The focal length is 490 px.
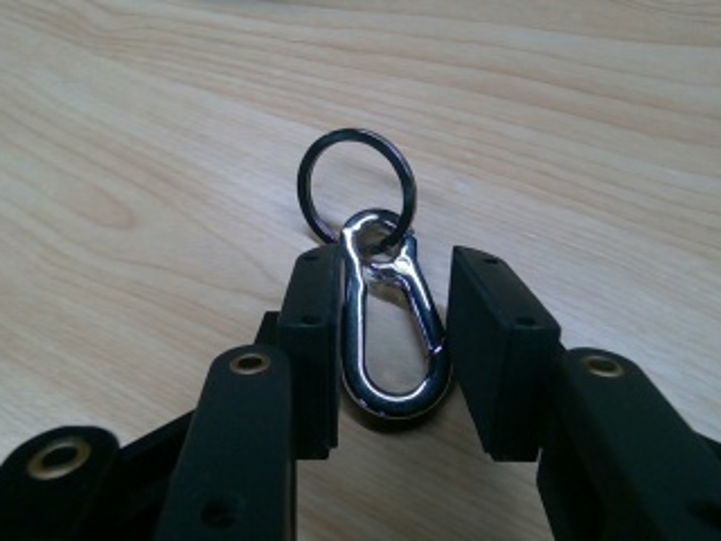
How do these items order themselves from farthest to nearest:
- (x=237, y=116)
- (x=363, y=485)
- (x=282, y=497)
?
1. (x=237, y=116)
2. (x=363, y=485)
3. (x=282, y=497)

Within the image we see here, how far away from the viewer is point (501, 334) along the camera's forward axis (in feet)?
0.238

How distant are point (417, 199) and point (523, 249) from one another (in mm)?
29

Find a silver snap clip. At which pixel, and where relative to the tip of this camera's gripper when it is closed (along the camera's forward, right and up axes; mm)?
(390, 339), offset (-9, -1, -6)

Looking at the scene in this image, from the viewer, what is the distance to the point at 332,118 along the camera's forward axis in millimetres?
141

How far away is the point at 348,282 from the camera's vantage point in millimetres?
98

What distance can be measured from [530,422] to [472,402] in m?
0.011

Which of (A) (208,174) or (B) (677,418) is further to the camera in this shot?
(A) (208,174)

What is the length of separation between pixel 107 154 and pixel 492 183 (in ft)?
0.355

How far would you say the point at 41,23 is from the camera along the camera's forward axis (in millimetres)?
165

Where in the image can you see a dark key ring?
(357, 188)

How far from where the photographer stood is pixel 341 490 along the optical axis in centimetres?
9.8

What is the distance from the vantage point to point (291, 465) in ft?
0.181

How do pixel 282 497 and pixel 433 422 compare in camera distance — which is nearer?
pixel 282 497

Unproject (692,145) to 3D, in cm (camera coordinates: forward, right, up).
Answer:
(13.1, 8.9, 3.4)

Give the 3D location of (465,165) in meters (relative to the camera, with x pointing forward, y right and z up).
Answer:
(0.131, 0.028, 0.028)

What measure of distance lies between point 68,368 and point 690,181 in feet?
0.524

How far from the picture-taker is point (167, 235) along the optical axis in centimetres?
12.6

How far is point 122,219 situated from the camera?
129mm
